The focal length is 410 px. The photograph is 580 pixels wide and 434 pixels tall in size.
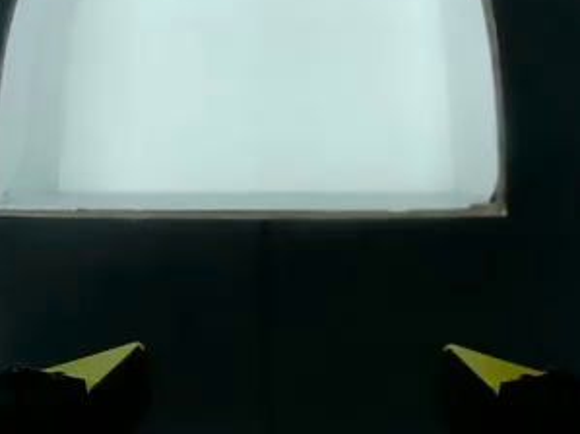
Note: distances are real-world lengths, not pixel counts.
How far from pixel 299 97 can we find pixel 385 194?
11.2cm

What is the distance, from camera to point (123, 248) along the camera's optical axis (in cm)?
35.6

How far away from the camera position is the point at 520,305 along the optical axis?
350 millimetres

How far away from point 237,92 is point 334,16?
11.5 cm

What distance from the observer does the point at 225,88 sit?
0.348 metres

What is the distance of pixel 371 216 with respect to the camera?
249mm

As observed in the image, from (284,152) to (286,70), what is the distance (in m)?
0.074

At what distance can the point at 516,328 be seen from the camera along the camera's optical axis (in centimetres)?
35.1

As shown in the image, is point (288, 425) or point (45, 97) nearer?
point (45, 97)

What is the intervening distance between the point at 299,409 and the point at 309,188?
208 mm

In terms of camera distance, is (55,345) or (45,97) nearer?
(45,97)

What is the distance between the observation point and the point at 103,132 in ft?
1.156

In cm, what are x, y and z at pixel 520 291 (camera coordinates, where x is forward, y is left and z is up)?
(35.0, -22.4, -7.5)

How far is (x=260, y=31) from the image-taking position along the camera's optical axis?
0.346 metres

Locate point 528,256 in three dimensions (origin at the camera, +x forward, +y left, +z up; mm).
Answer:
(348, -230, -41)

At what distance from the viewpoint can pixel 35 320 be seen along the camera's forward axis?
362 millimetres

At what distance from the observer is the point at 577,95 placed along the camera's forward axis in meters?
0.339

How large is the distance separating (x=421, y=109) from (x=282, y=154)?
13.2 centimetres

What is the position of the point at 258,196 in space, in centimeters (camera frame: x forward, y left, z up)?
(34.6, 2.6, 1.7)

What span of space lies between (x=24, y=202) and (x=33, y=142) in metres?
0.070
